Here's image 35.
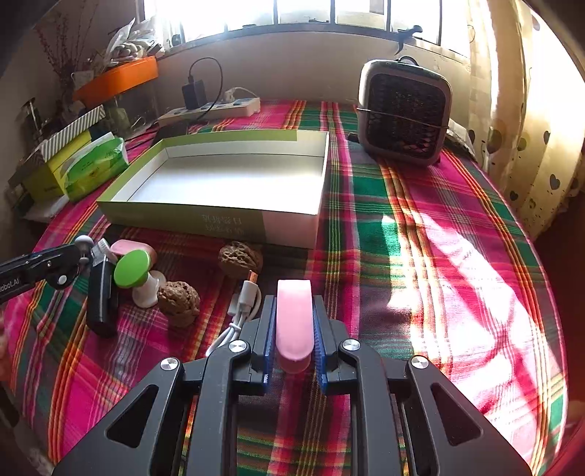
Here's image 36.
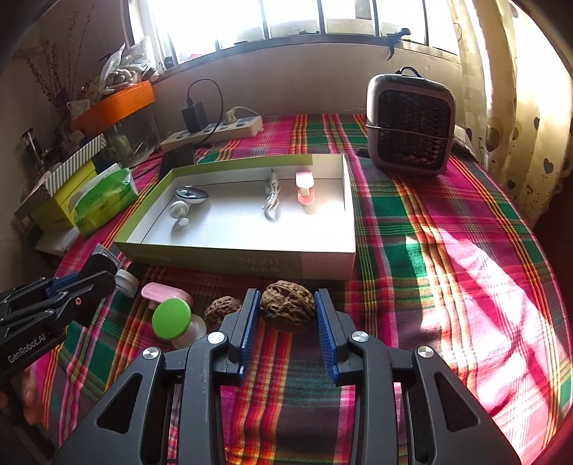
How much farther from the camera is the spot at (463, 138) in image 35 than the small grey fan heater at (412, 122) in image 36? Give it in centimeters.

9.1 cm

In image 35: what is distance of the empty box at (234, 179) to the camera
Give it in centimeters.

23.8 cm

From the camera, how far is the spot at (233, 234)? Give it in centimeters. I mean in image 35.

17.6 cm

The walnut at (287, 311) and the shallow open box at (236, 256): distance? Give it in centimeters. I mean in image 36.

7.4 cm

